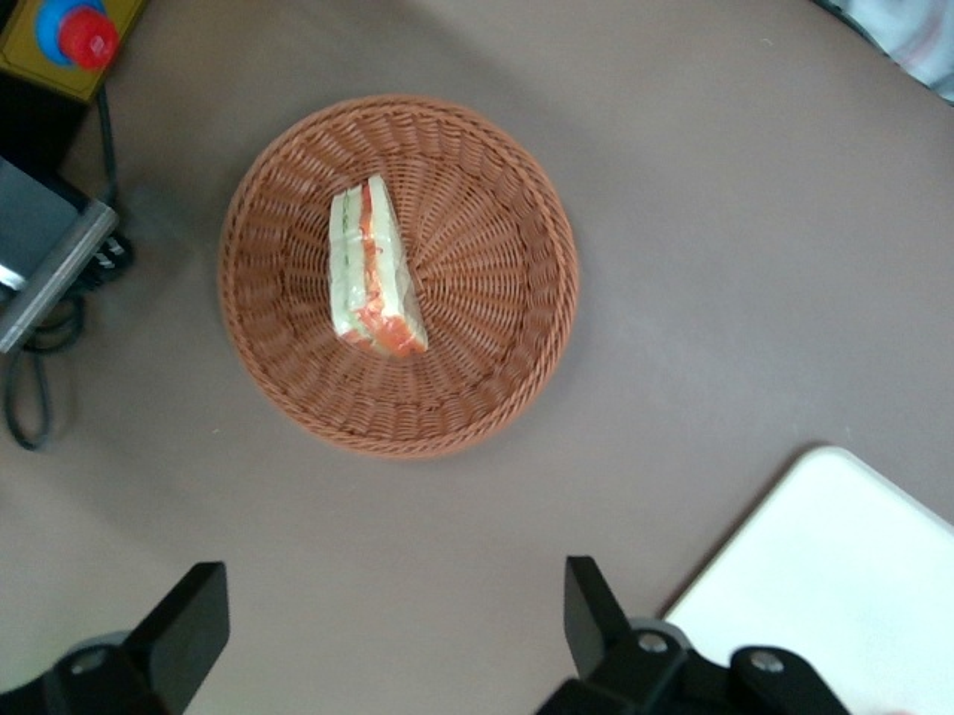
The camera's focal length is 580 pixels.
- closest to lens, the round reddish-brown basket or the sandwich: sandwich
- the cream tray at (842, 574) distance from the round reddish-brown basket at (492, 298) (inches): 17.1
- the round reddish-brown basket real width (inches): 11.5
